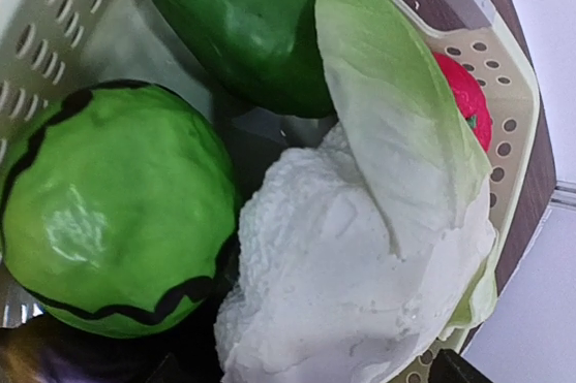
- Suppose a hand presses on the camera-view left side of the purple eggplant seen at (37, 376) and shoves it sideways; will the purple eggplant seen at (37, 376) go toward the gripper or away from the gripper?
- Toward the gripper
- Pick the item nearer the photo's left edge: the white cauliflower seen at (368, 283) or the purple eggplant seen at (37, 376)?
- The purple eggplant
